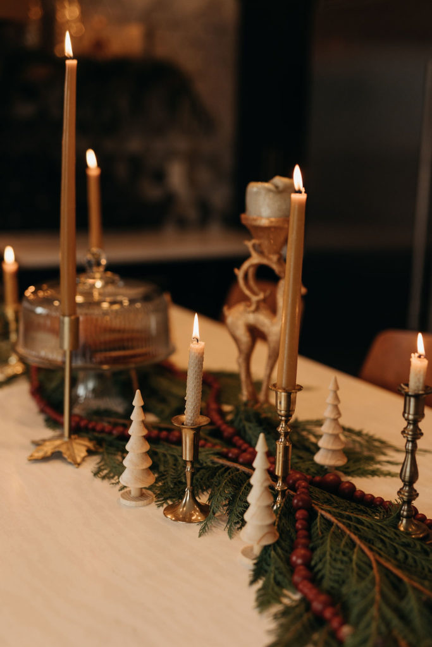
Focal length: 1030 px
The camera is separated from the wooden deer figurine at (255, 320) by 53 in.
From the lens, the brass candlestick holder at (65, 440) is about 50 in away.
